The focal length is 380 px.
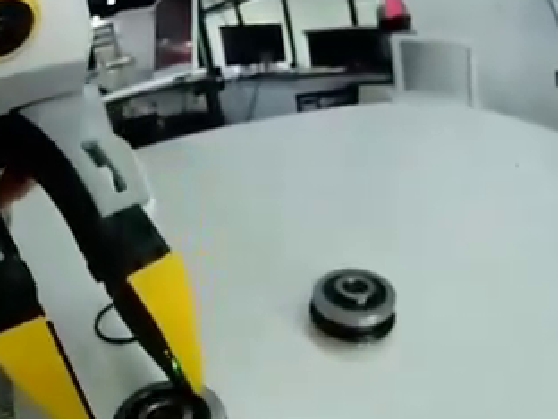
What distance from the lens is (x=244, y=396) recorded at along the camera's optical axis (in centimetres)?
14.1

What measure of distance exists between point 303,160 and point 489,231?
0.802 feet

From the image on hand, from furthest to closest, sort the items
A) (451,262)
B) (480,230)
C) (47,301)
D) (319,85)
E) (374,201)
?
1. (319,85)
2. (374,201)
3. (480,230)
4. (451,262)
5. (47,301)

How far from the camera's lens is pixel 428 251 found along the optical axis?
249 mm

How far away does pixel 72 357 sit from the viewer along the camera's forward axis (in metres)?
0.16

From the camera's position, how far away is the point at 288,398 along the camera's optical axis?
0.14m

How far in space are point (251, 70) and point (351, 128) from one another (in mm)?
2263

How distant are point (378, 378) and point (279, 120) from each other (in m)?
0.65

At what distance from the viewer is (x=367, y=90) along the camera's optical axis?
2273 mm

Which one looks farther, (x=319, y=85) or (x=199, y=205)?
(x=319, y=85)

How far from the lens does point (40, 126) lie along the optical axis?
117mm

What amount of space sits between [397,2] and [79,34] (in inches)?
102.65

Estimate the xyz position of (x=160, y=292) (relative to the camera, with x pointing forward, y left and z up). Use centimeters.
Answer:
(11.7, 3.9, -2.7)

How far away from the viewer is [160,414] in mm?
110

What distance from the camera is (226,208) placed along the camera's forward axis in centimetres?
33.2

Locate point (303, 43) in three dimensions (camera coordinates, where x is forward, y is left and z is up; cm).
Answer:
(395.4, -36.3, 183.8)

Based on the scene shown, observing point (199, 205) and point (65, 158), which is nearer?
point (65, 158)

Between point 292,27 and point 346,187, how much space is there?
4103 millimetres

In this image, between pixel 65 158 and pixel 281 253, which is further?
pixel 281 253

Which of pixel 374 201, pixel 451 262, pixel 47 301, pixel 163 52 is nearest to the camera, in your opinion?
pixel 47 301

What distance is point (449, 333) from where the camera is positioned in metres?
0.17

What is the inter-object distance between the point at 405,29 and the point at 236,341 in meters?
2.62

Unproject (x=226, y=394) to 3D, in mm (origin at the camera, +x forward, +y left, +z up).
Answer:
(142, 19, -76)
